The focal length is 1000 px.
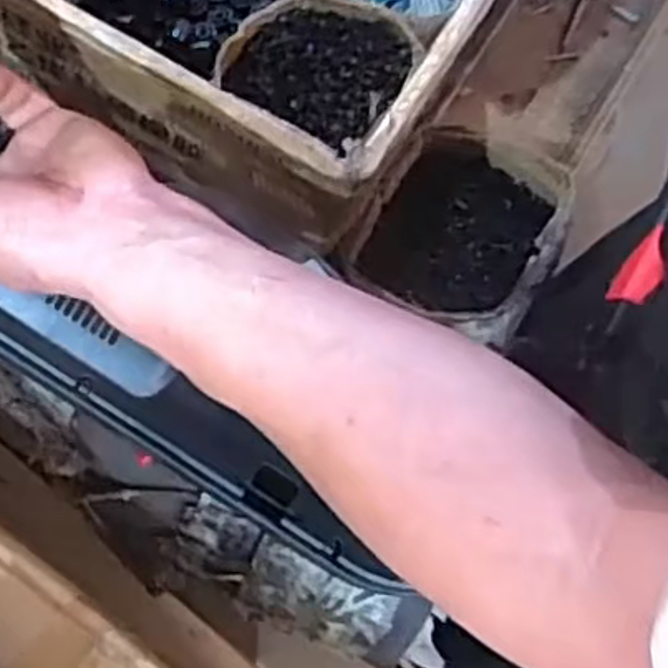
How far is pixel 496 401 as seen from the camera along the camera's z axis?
423 mm

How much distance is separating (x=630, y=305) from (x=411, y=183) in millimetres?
279

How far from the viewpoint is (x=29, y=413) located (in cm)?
57.8

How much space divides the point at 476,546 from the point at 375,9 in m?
0.521

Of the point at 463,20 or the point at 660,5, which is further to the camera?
the point at 660,5

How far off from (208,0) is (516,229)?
1.025 feet

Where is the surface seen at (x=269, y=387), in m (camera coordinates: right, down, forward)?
(-0.028, 0.023, 0.433)

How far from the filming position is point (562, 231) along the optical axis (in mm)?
803

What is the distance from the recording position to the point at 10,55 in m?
0.722

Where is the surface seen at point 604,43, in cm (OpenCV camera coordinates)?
(24.5, -27.0, 97.9)

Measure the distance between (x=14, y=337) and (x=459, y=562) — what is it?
274 mm

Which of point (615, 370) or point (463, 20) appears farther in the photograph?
point (463, 20)

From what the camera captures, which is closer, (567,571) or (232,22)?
(567,571)

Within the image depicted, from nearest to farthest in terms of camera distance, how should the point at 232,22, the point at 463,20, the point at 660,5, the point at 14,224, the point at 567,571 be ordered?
the point at 567,571, the point at 14,224, the point at 463,20, the point at 232,22, the point at 660,5

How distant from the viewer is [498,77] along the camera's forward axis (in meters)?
0.950

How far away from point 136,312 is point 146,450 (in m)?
0.143

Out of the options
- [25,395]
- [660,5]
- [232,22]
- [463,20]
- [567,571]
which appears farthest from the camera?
[660,5]

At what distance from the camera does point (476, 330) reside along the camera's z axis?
2.551 feet

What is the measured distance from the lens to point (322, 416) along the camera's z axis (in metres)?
0.427

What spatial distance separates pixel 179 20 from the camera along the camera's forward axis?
2.611 ft

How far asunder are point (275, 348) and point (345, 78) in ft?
1.382

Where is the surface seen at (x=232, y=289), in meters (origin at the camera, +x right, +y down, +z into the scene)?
(-0.045, -0.020, 0.438)

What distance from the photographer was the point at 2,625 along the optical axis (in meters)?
0.495
